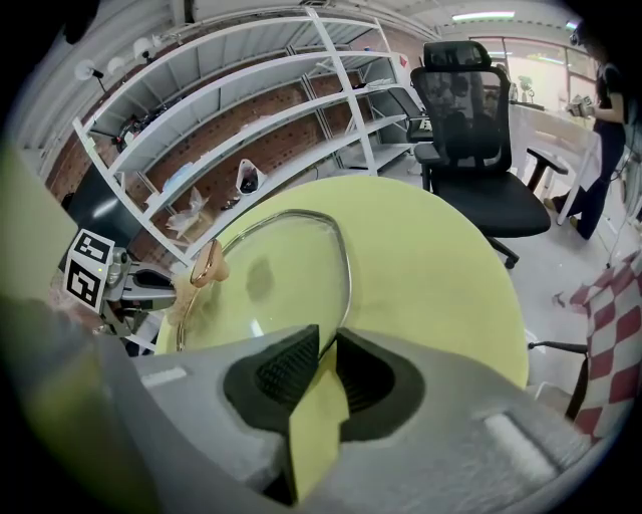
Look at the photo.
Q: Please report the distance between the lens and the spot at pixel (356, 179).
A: 28 centimetres
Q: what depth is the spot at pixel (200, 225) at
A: 95 centimetres
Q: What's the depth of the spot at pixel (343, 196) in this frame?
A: 25 centimetres
